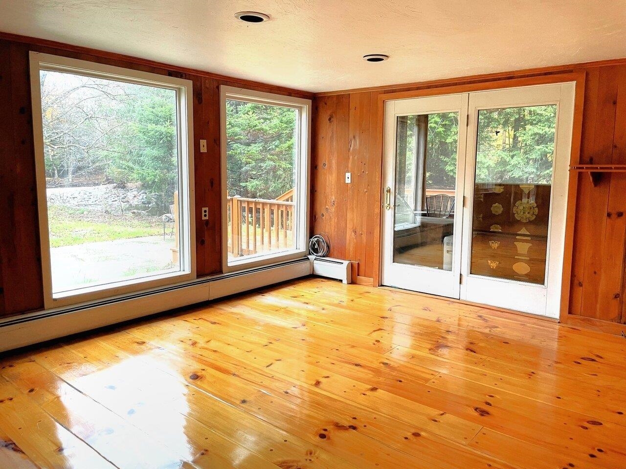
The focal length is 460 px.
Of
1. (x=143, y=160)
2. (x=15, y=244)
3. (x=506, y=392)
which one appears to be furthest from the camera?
(x=143, y=160)

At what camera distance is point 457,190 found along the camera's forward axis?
15.3ft

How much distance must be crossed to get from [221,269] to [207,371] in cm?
187

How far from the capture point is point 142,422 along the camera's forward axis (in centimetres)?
245

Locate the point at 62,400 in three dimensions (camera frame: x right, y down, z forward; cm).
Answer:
(-143, 95, 266)

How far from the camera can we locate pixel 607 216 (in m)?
3.90

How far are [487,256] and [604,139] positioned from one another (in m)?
1.42

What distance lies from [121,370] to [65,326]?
32.0 inches

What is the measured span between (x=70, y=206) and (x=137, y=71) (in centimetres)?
127

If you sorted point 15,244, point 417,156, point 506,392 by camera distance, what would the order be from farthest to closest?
point 417,156, point 15,244, point 506,392

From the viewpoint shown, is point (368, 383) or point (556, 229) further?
point (556, 229)

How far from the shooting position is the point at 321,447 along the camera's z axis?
2260mm

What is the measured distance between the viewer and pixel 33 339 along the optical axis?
3.39m

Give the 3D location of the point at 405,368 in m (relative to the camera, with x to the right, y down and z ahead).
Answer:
(0.63, 0.92, 3.18)

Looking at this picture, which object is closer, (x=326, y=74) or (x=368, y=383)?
(x=368, y=383)

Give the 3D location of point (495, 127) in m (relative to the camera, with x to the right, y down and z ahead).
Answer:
(1.74, -1.02, 4.43)

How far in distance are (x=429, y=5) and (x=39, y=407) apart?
3093 mm

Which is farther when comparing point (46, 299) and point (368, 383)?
point (46, 299)

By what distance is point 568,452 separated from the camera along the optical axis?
7.35ft

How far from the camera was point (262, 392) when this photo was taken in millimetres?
2811

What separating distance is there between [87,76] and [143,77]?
451 millimetres

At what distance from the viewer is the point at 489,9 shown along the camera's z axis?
260cm

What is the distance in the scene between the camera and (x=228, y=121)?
485 cm
